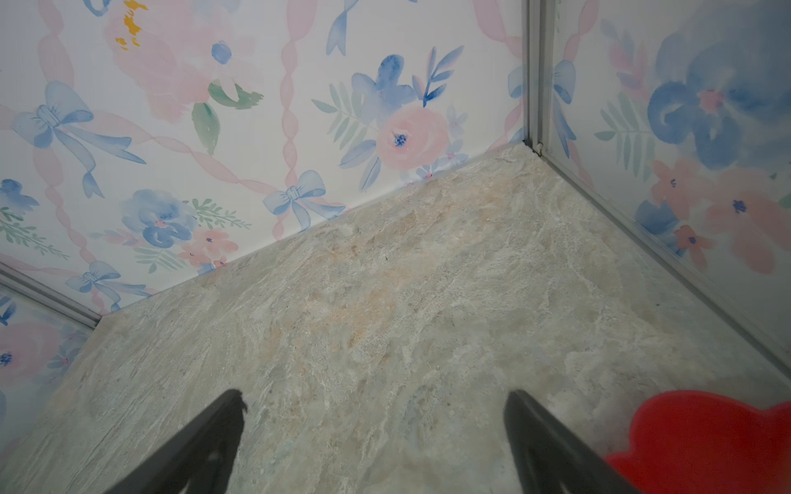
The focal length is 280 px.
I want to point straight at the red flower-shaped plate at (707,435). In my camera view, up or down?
Down
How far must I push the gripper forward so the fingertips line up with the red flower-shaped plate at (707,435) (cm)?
6.9 cm
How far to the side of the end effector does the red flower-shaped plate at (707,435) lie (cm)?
Right: 25.1 cm
